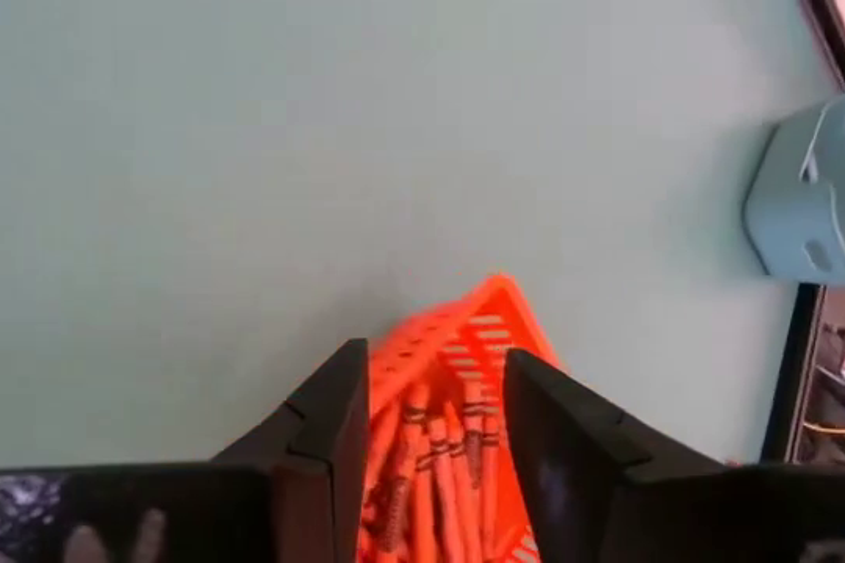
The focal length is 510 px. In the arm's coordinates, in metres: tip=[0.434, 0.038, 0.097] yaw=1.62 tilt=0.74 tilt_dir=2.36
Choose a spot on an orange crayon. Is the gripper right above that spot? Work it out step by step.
Orange crayon: at (437, 424)
Going straight down, the gripper lands at: (274, 359)
Offset right in the picture ≈ 0.061 m
Offset up in the picture ≈ -0.025 m
Picture right, in the arm's axes = (cos(yaw), sin(yaw)) = (cos(1.62), sin(1.62)) = (-0.049, 0.999)
Picture up, in the arm's axes = (-sin(yaw), cos(yaw)) = (-0.999, -0.049)
Move = offset right × picture right + offset up × picture up = 0.061 × (-0.049, 0.999) + (-0.025) × (-0.999, -0.049) = (0.022, 0.062) m
Target = tip + move = (0.434, 0.038) + (0.022, 0.062) = (0.456, 0.100) m
Length of the move = √(0.022² + 0.062²) = 0.066 m
Lined up (within 0.02 m)? 0.066 ≥ 0.02, so no
